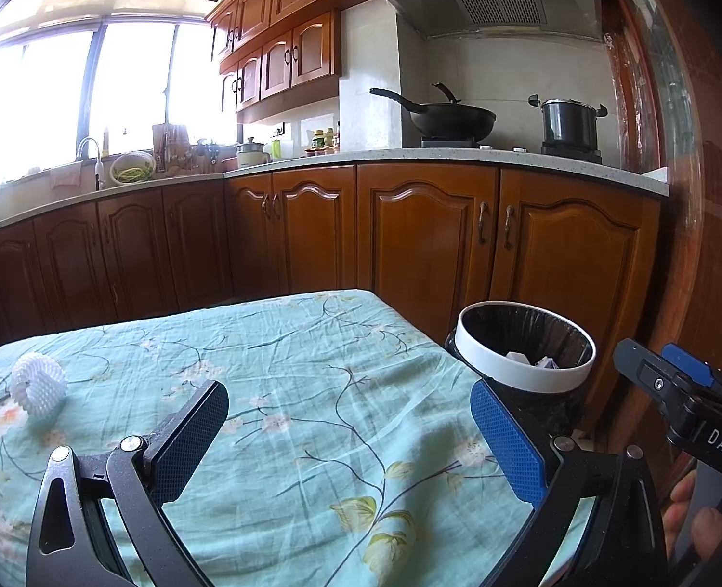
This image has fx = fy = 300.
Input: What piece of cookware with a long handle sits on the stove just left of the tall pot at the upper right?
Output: Wok
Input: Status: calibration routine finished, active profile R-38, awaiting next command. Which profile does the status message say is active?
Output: The active profile is R-38.
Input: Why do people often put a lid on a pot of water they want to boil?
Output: A lid traps heat, so the water boils faster.
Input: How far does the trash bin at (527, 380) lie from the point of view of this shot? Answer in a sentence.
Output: The trash bin at (527, 380) sits 0.26 m from the camera.
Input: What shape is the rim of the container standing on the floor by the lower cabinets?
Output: Round, like a ring
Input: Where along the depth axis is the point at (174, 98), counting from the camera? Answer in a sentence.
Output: The range from the camera to the point at (174, 98) is 1.50 m.
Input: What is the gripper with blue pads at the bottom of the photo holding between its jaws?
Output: Nothing, it's empty
